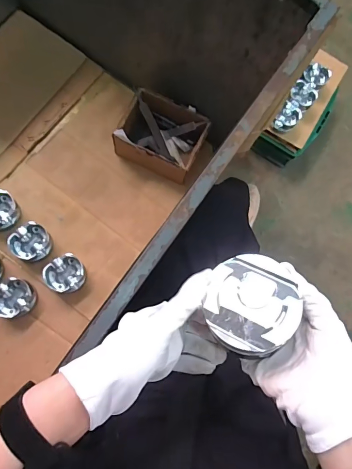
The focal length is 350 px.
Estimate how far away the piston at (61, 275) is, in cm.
80.4
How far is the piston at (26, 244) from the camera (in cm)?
81.0
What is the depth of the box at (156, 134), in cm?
86.0
